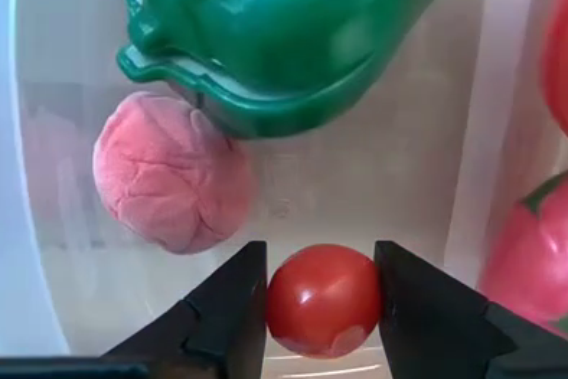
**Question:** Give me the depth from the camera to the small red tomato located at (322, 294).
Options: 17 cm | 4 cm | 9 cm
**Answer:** 9 cm

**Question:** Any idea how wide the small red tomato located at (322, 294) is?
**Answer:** 2 cm.

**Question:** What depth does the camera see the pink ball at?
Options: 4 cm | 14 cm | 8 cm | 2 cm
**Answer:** 8 cm

